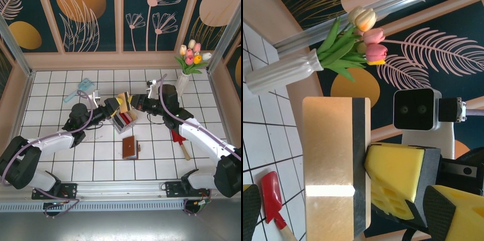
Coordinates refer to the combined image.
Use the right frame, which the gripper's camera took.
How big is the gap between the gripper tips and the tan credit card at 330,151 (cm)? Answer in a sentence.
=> The separation between the fingertips and the tan credit card at 330,151 measures 2.2 centimetres.
